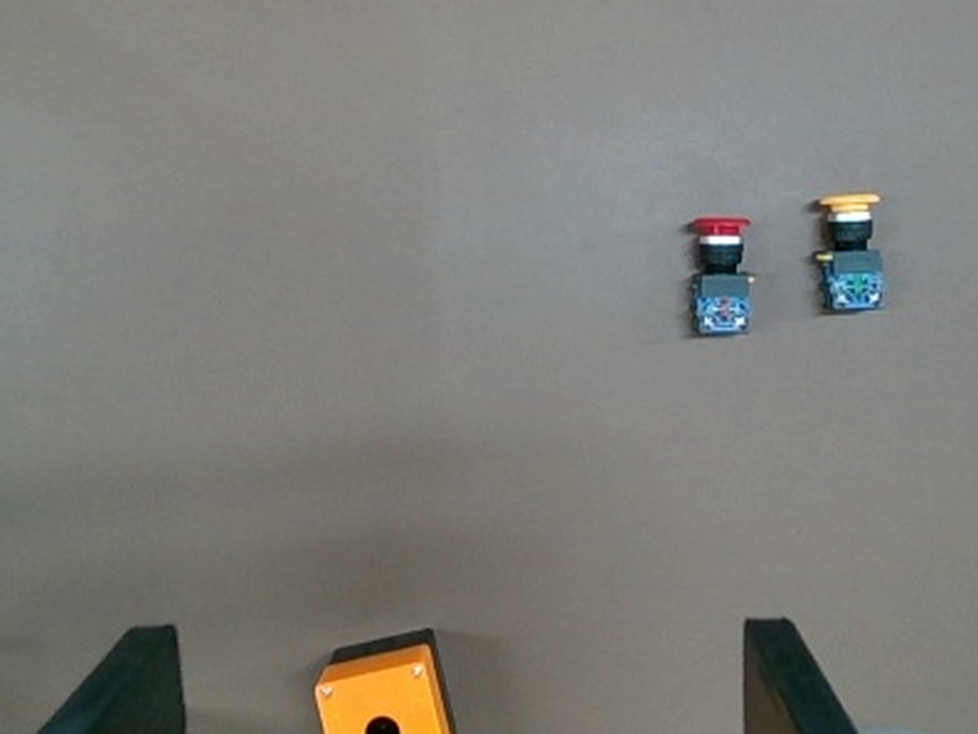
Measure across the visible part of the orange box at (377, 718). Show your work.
Actual span ≈ 7.9 cm
Edge pixels: (323, 730), (446, 703)
Span in pixels = sqrt((446 - 323)^2 + (730 - 703)^2) = 126 px
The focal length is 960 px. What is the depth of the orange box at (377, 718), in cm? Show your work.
Depth = focal length * actual span / span in pixels = 960 * 7.9 / 126 = 60.2 cm
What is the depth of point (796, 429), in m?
0.655
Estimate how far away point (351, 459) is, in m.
0.655
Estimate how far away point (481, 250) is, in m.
0.654
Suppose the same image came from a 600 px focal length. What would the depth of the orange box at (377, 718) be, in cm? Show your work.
Depth = focal length * actual span / span in pixels = 600 * 7.9 / 126 = 37.6 cm
